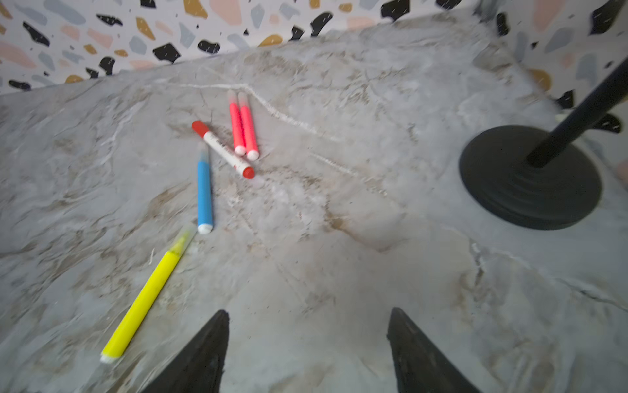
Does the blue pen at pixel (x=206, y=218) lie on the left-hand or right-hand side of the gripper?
To center on the blue pen at pixel (x=206, y=218), the arm must translate left.
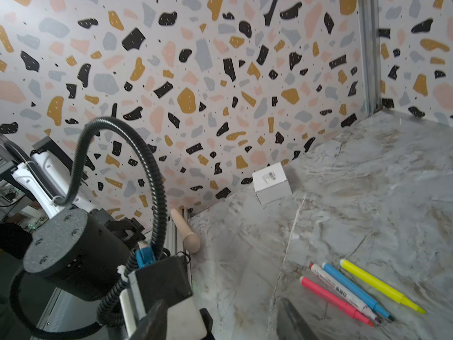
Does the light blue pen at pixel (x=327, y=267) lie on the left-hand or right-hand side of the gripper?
To center on the light blue pen at pixel (x=327, y=267), the arm must translate right.
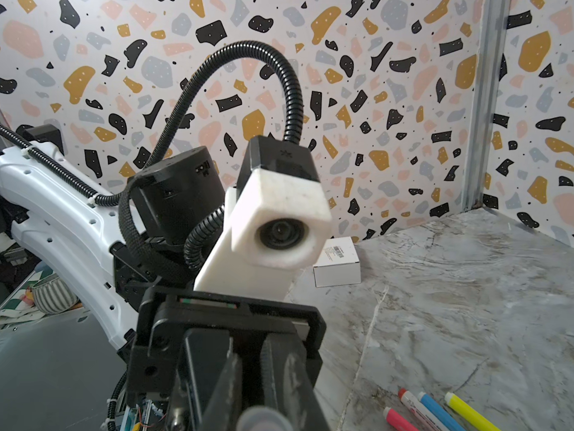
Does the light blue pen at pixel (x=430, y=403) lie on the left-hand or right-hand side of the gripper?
To center on the light blue pen at pixel (x=430, y=403), the arm must translate right.
